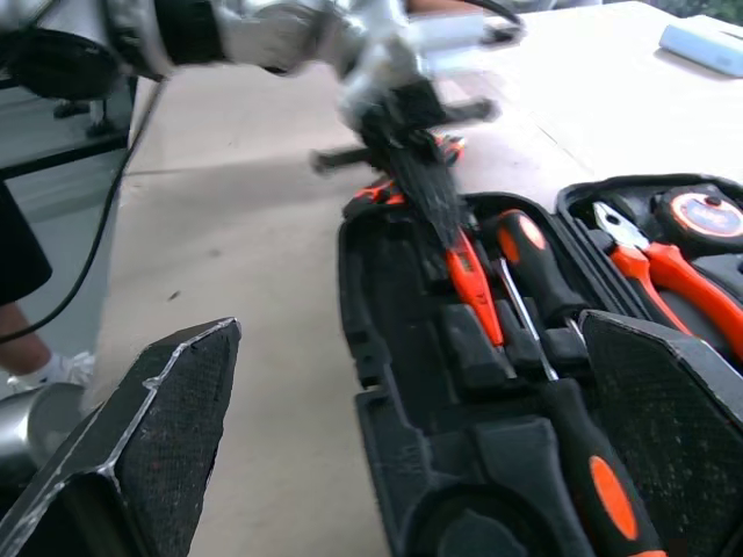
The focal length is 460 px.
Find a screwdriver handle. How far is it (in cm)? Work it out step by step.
Position in the image: (525, 246)
Endpoints: (517, 278), (554, 255)
Size in pixels = √((554 − 517)² + (278 − 255)²) = 44 px
Real size ≈ 2.3 cm
Distance = focal length × real size ÷ size in pixels = 460 × 2.3 ÷ 44 = 24.0 cm
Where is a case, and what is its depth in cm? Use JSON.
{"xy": [460, 441], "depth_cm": 19.5}
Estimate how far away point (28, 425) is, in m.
0.31
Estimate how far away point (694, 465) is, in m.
0.07
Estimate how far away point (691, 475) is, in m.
0.07
